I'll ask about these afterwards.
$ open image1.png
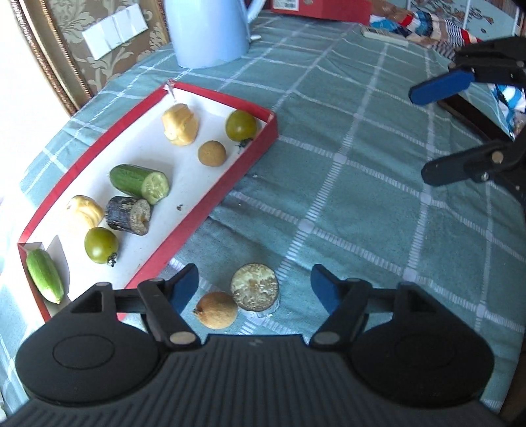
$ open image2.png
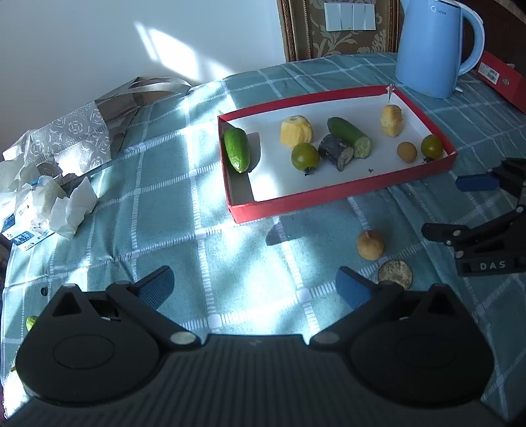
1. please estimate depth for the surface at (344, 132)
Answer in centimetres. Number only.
29.8
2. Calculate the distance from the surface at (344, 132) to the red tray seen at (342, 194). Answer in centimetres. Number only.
9.5
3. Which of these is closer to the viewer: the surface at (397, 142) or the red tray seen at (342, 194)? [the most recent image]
red tray seen at (342, 194)
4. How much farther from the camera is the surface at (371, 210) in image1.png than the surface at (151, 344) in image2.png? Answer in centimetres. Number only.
15.9
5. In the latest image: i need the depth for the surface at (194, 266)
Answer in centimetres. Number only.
25.4
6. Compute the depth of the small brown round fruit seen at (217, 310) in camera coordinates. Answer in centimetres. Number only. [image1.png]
16.0
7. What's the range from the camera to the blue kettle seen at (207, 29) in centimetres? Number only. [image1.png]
33.2
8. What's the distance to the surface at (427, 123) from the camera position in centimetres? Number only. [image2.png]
28.8
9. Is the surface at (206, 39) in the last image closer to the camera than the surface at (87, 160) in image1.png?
no
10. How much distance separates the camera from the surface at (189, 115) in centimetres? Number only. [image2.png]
43.7
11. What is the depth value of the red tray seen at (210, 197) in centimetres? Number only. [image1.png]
20.7
